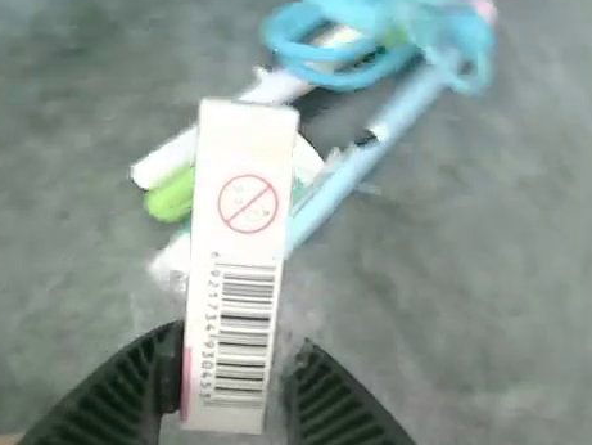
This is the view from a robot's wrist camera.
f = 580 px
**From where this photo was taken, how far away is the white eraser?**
The camera is 10.5 cm from the white eraser.

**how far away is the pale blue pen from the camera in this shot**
I'd say 23.9 cm.

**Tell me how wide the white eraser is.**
I'd estimate 1.7 cm.

